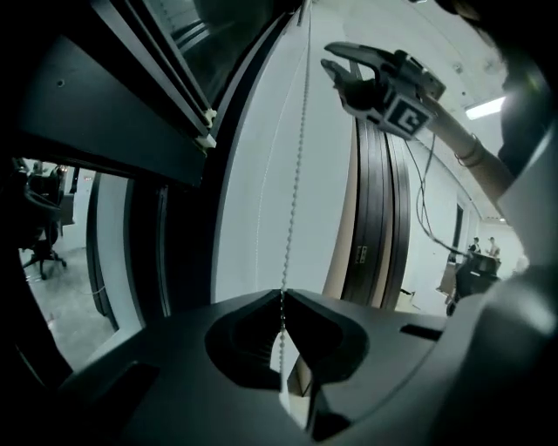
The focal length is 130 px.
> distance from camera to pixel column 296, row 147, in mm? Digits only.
249
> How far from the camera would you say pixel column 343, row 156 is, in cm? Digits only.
26.1
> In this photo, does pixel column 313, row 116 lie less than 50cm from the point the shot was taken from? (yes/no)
yes
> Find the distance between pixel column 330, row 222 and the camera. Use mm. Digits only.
272
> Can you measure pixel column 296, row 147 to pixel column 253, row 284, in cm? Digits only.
30.2
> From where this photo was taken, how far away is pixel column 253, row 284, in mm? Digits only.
264
